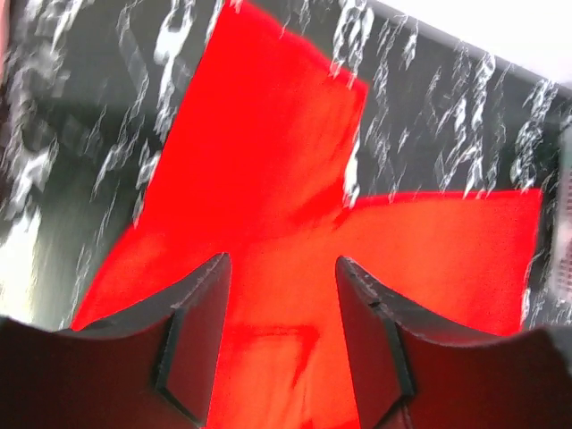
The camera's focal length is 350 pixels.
**depth check: pixel (165,270) vs pixel (215,284), which is farther
Tell me briefly.**
It would be pixel (165,270).

**Of pixel (178,313) and pixel (374,98), is the latter farther from the camera? Reply YES or NO.**
YES

**Can you tell me which is farther away, pixel (121,160) or pixel (415,262)? Tell me briefly.**
Pixel (415,262) is farther.

